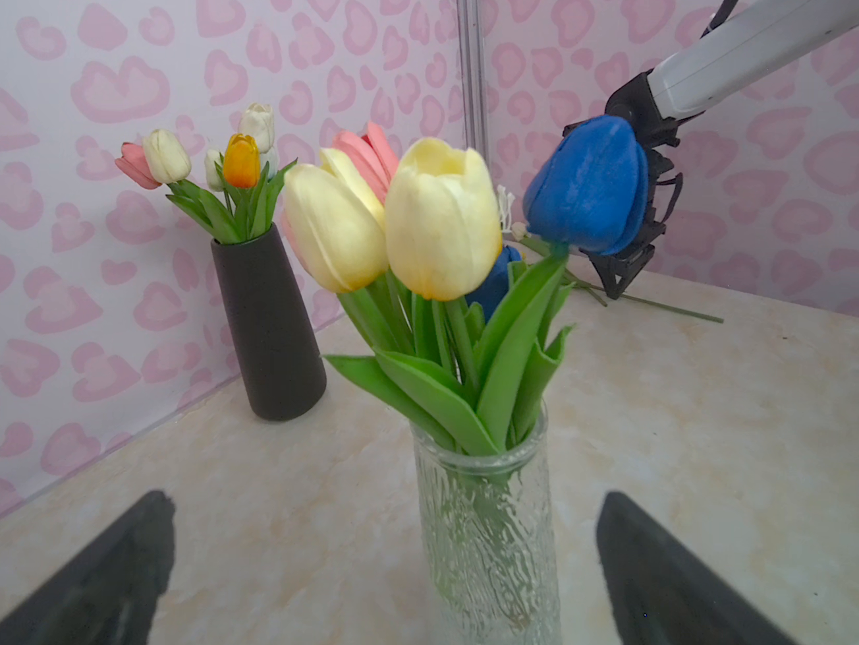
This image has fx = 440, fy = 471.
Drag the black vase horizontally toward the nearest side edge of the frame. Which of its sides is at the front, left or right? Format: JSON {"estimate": "left"}
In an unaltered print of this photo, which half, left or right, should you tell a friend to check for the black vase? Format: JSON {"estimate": "left"}
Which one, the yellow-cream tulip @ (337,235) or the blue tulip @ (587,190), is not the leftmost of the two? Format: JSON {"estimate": "the blue tulip"}
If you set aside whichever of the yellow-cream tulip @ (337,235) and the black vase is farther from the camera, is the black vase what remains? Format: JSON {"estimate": "no"}
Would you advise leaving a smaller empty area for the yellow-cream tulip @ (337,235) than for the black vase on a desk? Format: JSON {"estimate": "yes"}
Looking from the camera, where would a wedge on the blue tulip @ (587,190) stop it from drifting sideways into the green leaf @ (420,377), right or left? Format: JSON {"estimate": "left"}
